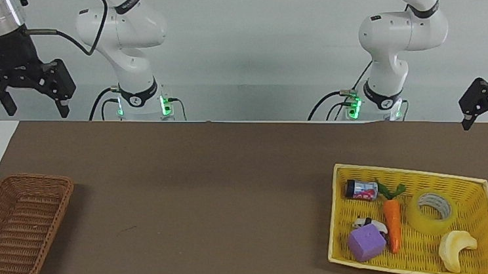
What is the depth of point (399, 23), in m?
1.10
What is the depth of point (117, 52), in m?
1.16
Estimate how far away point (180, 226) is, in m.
1.02
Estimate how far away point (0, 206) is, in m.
1.00
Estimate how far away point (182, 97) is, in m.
1.95
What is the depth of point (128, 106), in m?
1.33
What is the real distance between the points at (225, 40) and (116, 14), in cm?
71.3
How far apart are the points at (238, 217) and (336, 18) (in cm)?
106.0
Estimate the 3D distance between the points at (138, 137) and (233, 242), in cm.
46.5
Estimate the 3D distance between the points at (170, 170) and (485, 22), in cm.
147.0
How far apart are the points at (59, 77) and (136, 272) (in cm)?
48.9
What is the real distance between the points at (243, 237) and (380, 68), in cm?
67.6
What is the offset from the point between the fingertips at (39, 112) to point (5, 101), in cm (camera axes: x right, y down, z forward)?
-4.3, -1.2, -2.6
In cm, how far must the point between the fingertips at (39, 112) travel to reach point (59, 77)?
10.8
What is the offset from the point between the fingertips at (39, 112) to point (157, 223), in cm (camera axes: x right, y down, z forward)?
12.7, 21.4, 33.1
